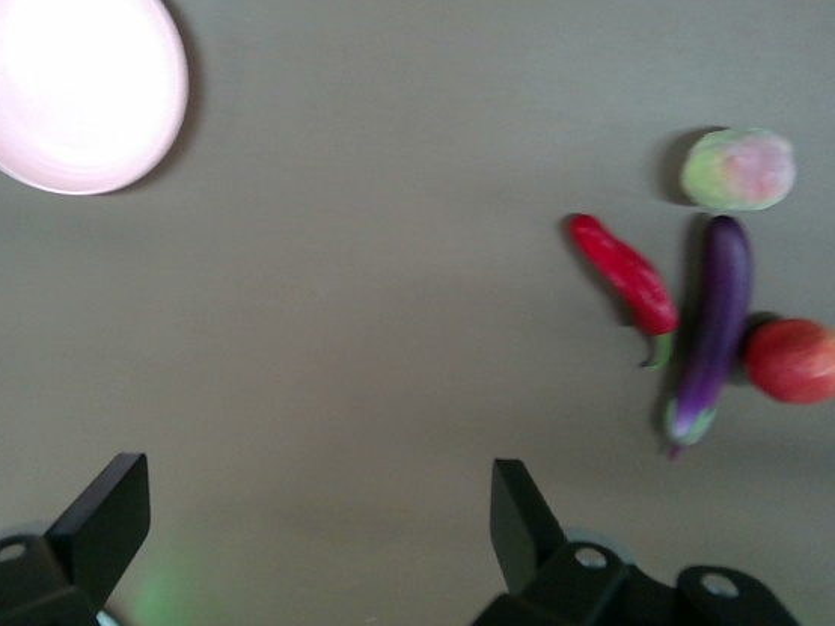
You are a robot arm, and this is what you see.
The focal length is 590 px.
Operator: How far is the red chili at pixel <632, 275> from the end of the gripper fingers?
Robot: I'd put it at 43.0 centimeters.
